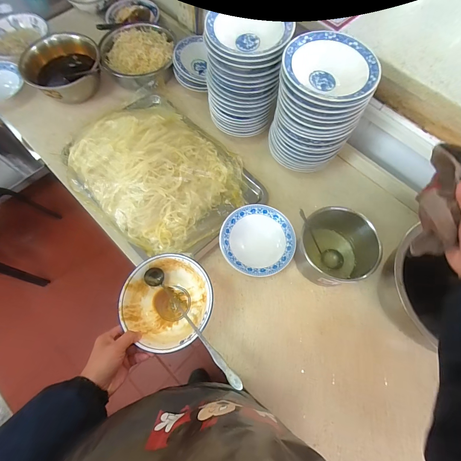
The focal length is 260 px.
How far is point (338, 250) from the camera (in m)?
0.510
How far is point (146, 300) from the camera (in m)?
0.433
